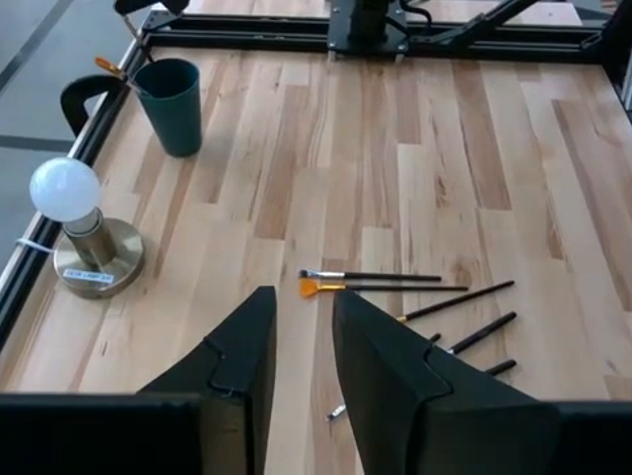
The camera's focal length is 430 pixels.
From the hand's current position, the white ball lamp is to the left.
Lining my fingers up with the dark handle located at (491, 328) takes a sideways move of twenty-one centimetres to the right.
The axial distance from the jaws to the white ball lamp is thirty-two centimetres.
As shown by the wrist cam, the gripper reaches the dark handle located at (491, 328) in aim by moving down.
